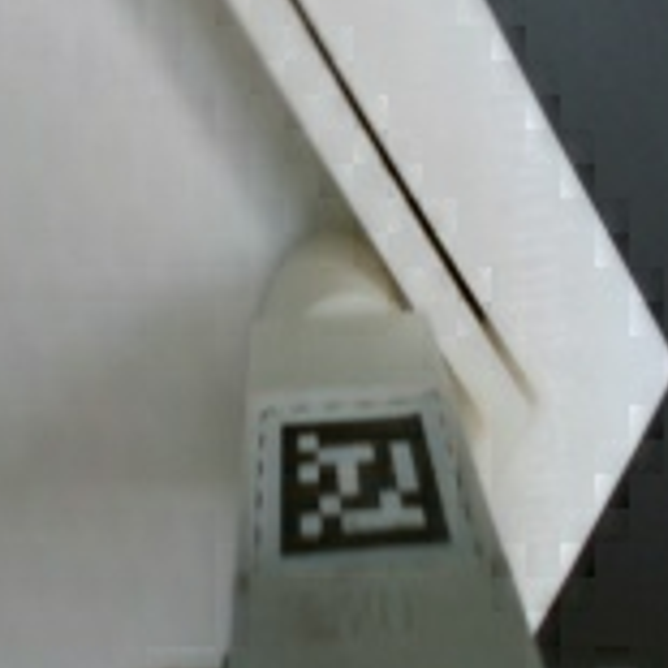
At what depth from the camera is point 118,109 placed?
0.133m

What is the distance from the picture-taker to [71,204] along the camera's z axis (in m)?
0.135

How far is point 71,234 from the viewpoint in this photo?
13.6cm

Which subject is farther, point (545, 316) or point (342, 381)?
point (545, 316)

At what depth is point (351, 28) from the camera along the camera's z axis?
0.110 metres

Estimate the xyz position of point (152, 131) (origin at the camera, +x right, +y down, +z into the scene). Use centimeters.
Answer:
(-3.6, -2.2, 13.4)

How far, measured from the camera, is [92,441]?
0.473 feet

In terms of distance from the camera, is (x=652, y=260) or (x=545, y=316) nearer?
(x=545, y=316)

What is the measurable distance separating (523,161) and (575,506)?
4.0cm

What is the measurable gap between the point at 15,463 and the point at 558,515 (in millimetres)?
111

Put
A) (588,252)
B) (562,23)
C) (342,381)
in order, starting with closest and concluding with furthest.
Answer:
(342,381) → (588,252) → (562,23)

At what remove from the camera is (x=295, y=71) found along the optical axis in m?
0.110

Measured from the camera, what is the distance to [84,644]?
0.499ft

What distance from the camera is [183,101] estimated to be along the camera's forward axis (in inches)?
5.27

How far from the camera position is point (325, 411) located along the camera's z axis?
0.092 metres

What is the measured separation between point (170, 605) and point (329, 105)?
3.09 inches

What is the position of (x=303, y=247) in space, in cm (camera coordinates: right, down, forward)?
(-0.6, -1.0, 13.7)

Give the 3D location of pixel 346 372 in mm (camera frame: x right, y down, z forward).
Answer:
(2, 3, 98)

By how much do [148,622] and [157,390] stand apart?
0.032 meters

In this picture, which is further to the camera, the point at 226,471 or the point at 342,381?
the point at 226,471

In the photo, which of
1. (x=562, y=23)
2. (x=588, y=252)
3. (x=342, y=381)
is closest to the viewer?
(x=342, y=381)
